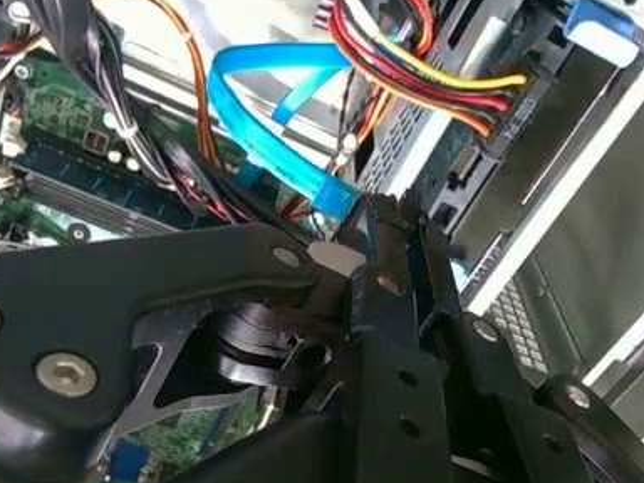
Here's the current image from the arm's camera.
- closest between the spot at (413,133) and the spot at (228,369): spot at (228,369)
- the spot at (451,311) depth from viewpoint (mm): 128
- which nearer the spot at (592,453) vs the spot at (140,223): spot at (592,453)
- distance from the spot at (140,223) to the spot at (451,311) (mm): 239
